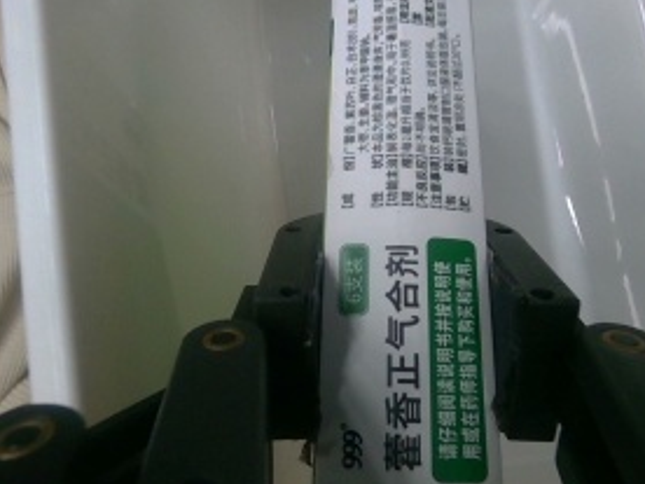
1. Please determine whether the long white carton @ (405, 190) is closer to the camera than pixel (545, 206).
yes
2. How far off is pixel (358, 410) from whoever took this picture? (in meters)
Maybe 0.080 meters.
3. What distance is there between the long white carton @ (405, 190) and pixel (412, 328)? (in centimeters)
The distance is about 2.4 centimeters.
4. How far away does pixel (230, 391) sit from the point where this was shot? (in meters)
Approximately 0.062 meters.
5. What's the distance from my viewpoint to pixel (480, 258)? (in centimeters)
Maybe 8.6 centimeters.
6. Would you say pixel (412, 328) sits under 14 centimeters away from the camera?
yes
